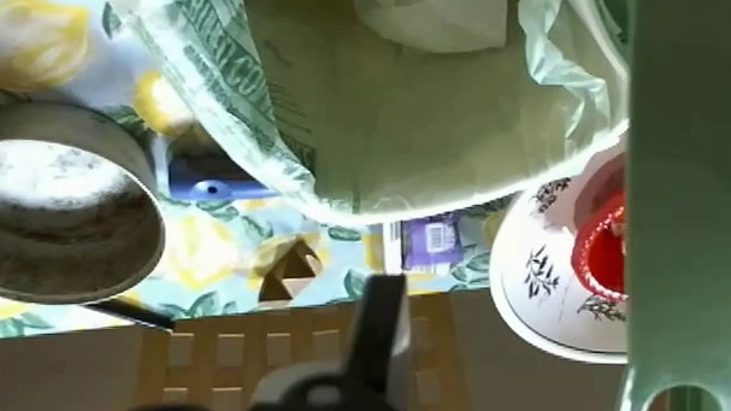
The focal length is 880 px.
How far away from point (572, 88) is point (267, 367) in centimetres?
71.9

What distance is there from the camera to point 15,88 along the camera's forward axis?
640mm

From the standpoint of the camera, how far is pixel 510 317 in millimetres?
749

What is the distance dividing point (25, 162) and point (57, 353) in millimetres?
1114

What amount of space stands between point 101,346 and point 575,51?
1.49m

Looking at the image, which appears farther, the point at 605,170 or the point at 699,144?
the point at 605,170

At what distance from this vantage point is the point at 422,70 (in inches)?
19.67

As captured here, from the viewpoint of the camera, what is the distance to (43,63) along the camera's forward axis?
62.7 cm

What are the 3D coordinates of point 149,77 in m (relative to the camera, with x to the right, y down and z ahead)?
(-0.147, -0.089, 0.640)

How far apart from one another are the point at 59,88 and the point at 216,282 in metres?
0.23

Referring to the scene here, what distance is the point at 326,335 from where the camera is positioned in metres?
1.06

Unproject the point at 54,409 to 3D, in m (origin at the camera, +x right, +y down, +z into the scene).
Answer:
(-0.533, 0.354, 1.631)

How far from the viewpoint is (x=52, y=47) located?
61.8cm

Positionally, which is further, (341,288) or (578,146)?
(341,288)

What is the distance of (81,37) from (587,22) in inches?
15.01

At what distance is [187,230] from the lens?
0.75 meters

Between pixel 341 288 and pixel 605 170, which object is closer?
pixel 605 170

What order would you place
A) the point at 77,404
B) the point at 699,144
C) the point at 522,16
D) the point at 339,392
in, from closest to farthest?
the point at 339,392
the point at 699,144
the point at 522,16
the point at 77,404

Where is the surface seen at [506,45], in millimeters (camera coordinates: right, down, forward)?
(76, -87, 470)

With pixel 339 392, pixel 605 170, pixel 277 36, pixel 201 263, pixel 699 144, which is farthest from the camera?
pixel 201 263

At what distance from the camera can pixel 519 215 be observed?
0.70 m

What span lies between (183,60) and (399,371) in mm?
269

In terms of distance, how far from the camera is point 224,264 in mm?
782
